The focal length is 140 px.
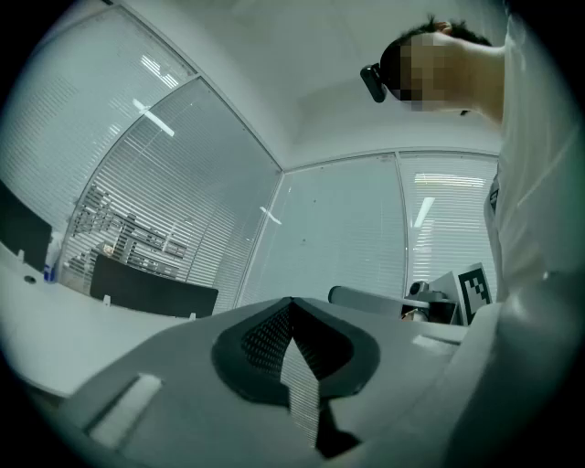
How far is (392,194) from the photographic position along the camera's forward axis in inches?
30.04

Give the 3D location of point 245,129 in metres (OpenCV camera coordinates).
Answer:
(-0.401, -0.892, 0.989)

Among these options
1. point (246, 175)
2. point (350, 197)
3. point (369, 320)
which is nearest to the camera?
point (369, 320)

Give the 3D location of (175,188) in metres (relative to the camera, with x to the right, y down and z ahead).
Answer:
(-0.684, -0.261, 0.652)

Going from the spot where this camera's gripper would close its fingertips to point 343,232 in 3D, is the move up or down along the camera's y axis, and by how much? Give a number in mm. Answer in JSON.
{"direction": "up", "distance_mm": 56}

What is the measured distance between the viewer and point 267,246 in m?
1.14

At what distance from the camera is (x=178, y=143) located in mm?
607

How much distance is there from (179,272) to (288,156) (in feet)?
5.00

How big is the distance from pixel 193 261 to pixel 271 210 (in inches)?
31.16

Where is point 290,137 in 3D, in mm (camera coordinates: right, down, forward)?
(-24, -1163, 1484)

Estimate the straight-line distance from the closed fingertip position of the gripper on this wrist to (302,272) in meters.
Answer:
0.81

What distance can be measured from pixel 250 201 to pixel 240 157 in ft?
1.23

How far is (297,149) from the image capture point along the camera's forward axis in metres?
1.49

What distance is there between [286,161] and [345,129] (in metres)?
0.75

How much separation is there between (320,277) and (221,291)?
746mm

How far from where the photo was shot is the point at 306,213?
1.06 meters

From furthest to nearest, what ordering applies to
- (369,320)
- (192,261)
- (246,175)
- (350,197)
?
(246,175), (350,197), (192,261), (369,320)

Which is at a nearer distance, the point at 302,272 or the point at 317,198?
the point at 302,272

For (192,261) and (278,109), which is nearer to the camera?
(192,261)

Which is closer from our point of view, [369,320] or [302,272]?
[369,320]

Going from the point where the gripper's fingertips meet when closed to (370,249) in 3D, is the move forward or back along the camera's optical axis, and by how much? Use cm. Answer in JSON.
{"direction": "forward", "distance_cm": 61.0}

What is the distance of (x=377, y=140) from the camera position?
0.99 m

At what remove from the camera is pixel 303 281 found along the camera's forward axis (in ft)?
2.81

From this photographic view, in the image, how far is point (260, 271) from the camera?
42.37 inches

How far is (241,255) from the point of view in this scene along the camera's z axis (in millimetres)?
1099

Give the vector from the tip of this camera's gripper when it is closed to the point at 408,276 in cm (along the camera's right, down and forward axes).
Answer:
(58.1, 16.8, 45.5)

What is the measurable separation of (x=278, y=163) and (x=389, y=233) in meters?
1.21
